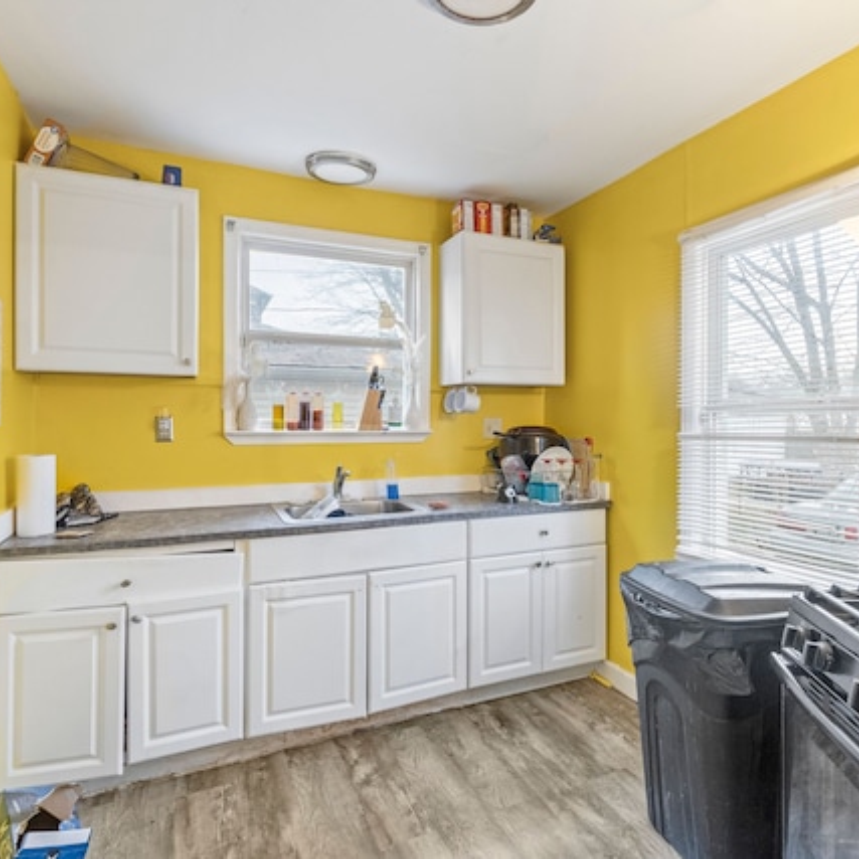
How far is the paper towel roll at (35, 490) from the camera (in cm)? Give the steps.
Opposite edges: (35, 454), (35, 538)
Real span ≈ 28.6 cm
Apparent span = 538 - 454 = 84 px
Focal length ≈ 600 px
Depth = focal length · real span / apparent span = 600 · 28.6 / 84 = 204.3 cm
